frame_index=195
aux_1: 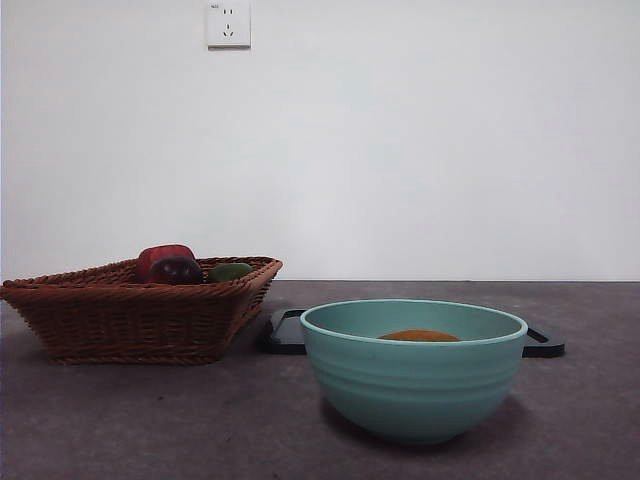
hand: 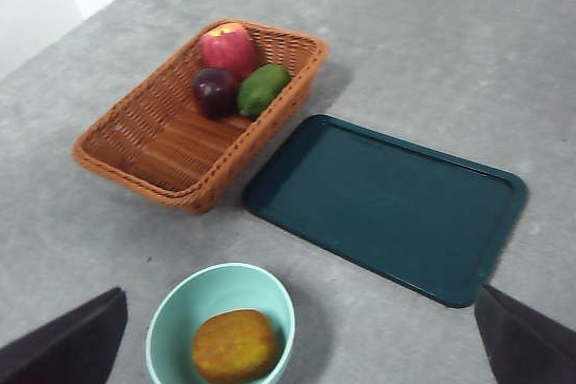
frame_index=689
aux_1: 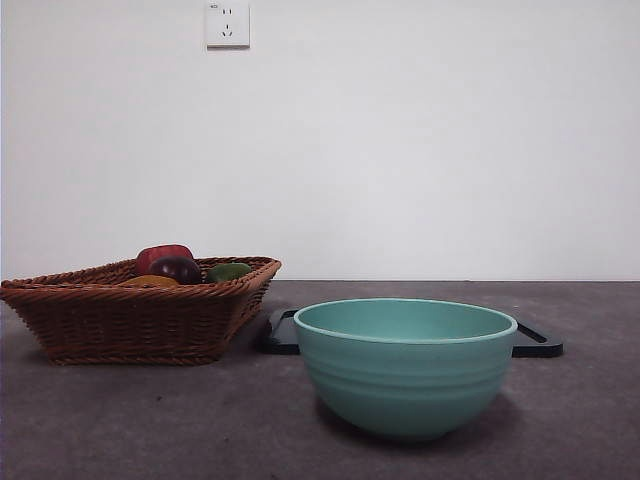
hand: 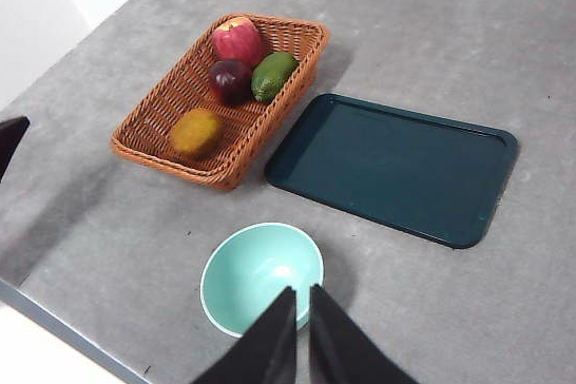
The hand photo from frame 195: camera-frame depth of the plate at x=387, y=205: 492 mm
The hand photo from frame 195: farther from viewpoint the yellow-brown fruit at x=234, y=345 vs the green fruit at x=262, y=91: The green fruit
